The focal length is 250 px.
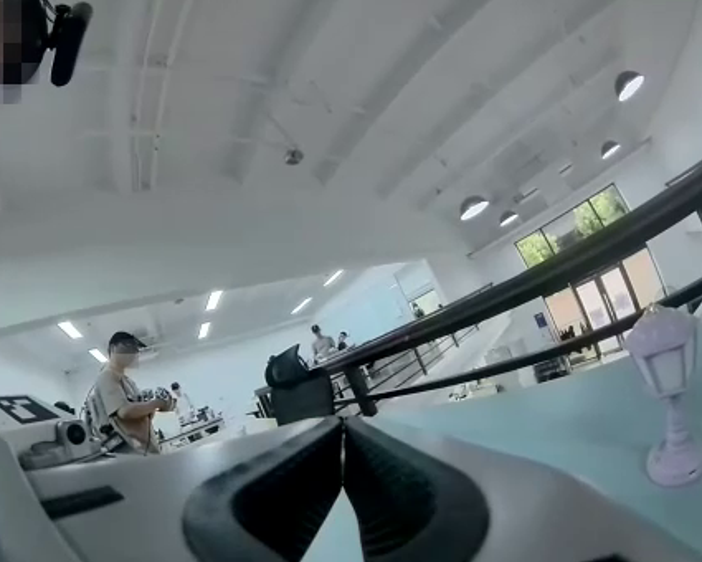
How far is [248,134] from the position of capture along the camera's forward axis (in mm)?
2499

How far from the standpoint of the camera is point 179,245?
88.87 inches

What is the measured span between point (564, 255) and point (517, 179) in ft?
19.968

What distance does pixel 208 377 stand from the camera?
15.484 ft

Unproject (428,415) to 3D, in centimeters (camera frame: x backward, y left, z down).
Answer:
(-67.3, -23.5, 40.5)

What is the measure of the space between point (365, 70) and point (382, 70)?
228 mm

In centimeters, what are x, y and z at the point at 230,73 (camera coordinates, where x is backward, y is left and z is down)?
(-175.0, 108.6, -189.1)

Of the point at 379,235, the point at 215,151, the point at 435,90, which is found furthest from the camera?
the point at 379,235

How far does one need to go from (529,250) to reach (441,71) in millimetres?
4650

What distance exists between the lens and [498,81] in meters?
2.857

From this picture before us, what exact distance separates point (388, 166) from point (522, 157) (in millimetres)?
3294

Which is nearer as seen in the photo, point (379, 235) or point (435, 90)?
point (435, 90)

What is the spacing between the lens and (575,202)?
446.2cm

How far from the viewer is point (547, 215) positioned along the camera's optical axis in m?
4.915

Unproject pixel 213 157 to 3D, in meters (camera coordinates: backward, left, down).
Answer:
(-2.508, 1.585, -1.439)

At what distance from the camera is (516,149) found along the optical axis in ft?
14.361

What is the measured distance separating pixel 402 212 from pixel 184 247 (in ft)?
13.292

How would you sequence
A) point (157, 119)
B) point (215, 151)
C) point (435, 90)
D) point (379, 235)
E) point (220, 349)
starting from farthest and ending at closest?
1. point (220, 349)
2. point (379, 235)
3. point (435, 90)
4. point (215, 151)
5. point (157, 119)

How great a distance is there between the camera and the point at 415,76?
100.69 inches

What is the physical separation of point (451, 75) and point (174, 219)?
153.83 inches

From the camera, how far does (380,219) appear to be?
449.6 centimetres

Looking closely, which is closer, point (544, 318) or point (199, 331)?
point (199, 331)

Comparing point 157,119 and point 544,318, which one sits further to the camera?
point 544,318
